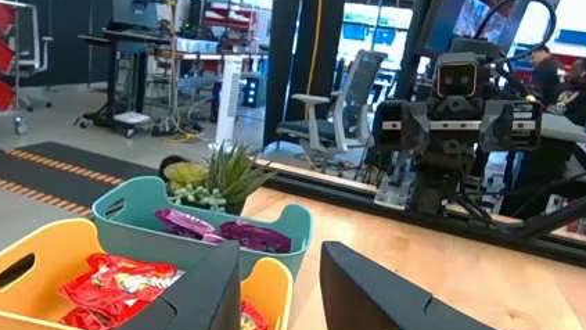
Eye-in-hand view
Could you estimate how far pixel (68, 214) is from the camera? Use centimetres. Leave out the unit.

220

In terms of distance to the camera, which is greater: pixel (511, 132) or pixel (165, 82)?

pixel (165, 82)

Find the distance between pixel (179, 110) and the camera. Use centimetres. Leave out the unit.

442

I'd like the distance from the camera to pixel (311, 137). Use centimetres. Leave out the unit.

306

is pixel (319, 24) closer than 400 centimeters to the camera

Yes.

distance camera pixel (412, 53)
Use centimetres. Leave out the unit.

97

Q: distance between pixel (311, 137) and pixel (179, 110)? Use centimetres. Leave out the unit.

188

